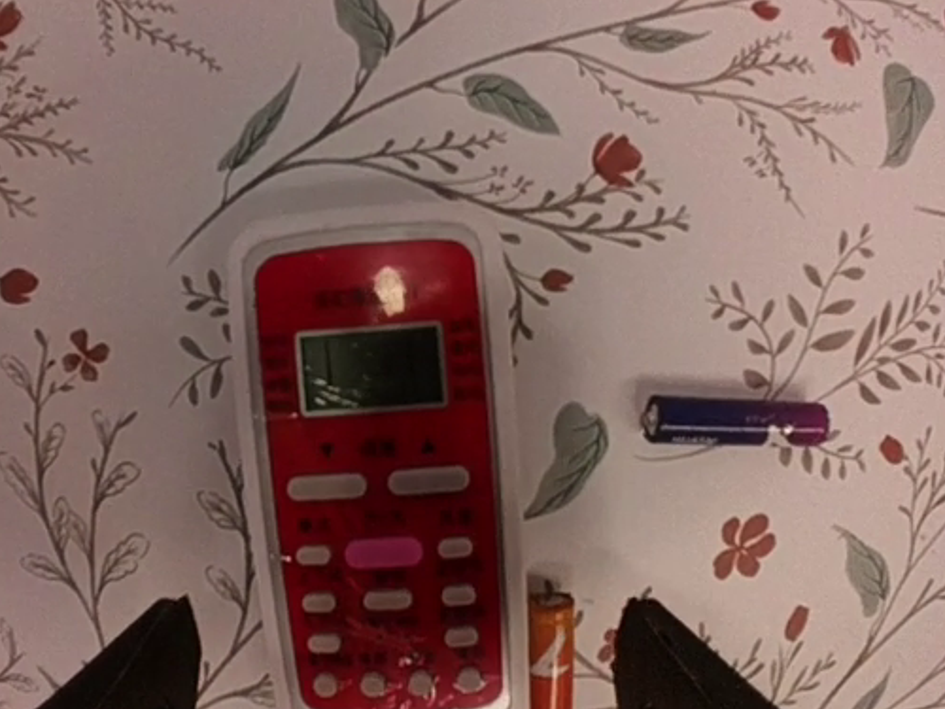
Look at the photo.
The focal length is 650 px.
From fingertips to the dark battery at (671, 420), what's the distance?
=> 6.9 cm.
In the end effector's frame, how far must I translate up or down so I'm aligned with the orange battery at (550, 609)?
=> Down: 2.2 cm.
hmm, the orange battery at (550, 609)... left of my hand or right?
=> Right.
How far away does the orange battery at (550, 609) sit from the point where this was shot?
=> 12.3 cm.
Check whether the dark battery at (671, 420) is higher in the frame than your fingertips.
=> Yes.
